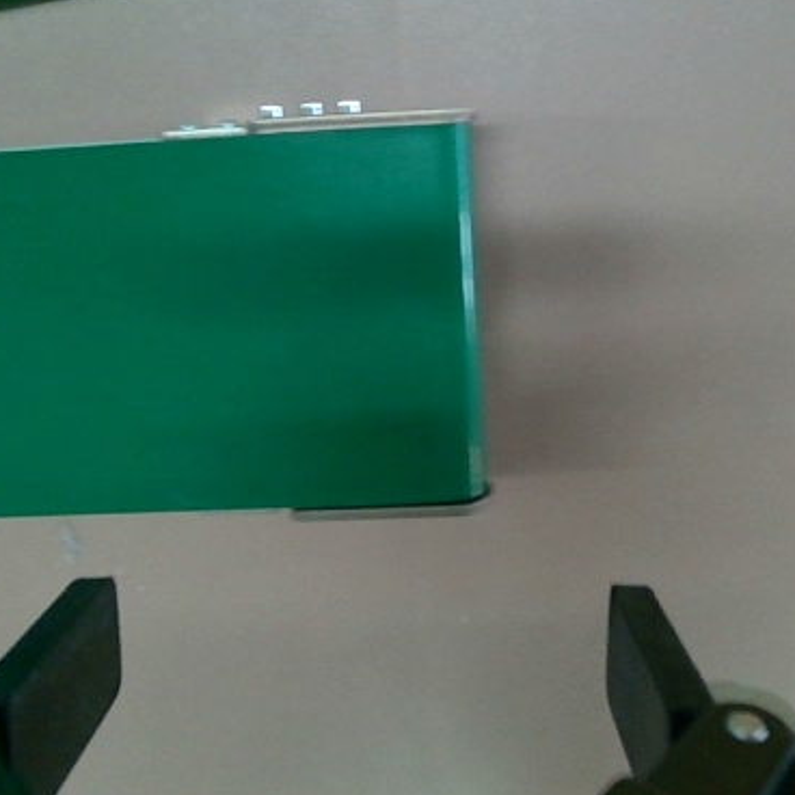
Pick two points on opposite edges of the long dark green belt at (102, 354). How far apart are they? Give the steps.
Actual size ≈ 14.9 cm
Endpoints: (93, 144), (109, 513)
Apparent size = √((109 − 93)² + (513 − 144)²) = 369 px
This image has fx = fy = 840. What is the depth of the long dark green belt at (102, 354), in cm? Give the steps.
Distance from the camera = focal length × actual size ÷ apparent size = 840 × 14.9 ÷ 369 = 33.9 cm
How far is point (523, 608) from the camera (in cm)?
43.0
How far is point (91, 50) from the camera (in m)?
0.365
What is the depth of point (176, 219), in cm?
31.2
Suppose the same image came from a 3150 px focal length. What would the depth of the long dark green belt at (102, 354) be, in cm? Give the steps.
Distance from the camera = focal length × actual size ÷ apparent size = 3150 × 14.9 ÷ 369 = 127.2 cm
